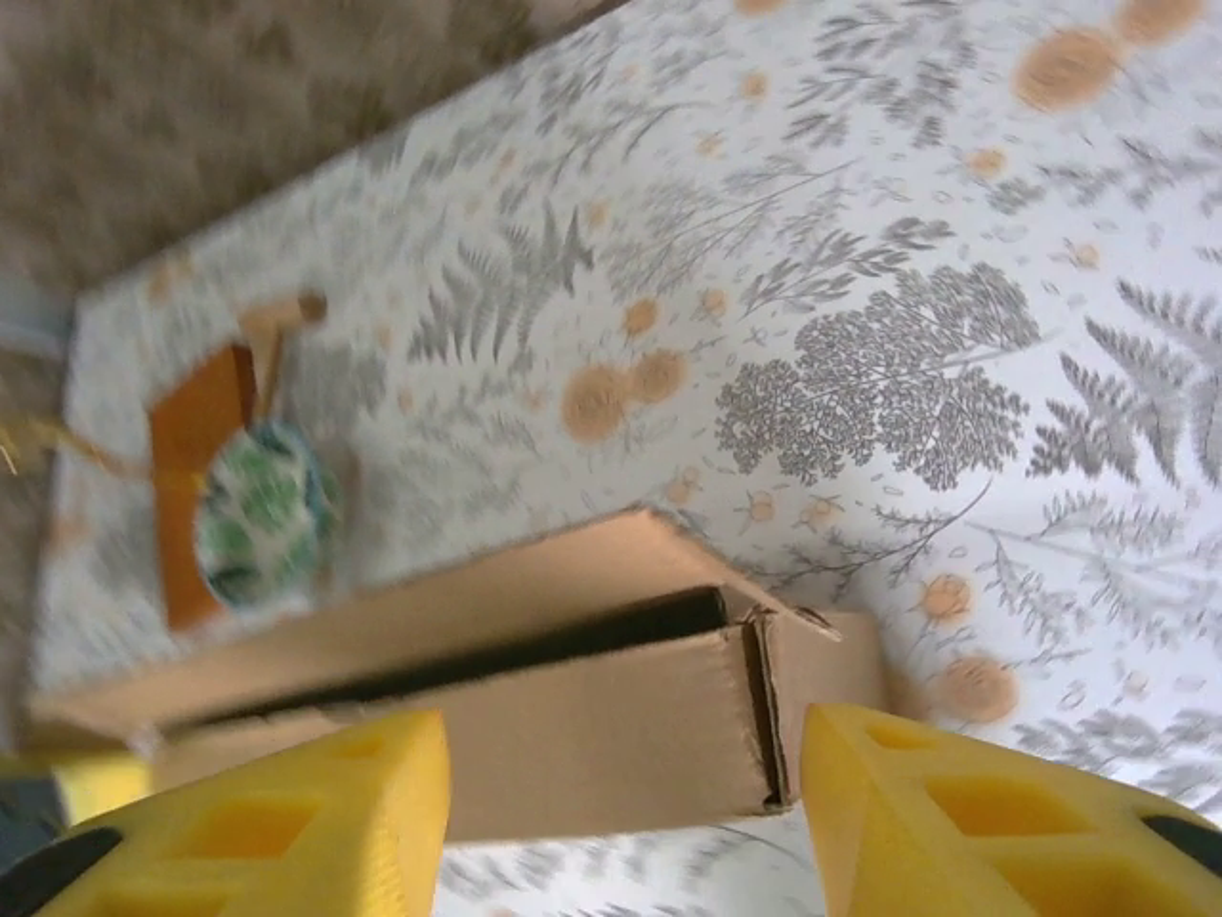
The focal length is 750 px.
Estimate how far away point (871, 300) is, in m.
0.367
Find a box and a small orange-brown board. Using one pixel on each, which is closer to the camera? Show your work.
Box: pixel (621, 686), depth ≈ 21.1 cm
Small orange-brown board: pixel (193, 421), depth ≈ 60.5 cm
Comparison: 21.1 < 60.5
Closer: box
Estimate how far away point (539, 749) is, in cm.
22.3
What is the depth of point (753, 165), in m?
0.416
